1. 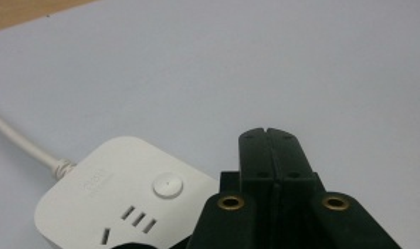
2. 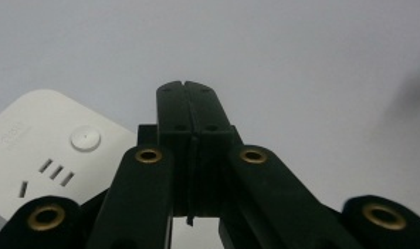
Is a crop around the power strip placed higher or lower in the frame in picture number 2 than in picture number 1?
higher
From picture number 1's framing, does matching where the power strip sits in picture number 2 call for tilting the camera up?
no
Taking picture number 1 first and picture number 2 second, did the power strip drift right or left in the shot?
left
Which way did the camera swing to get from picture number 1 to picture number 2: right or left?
right
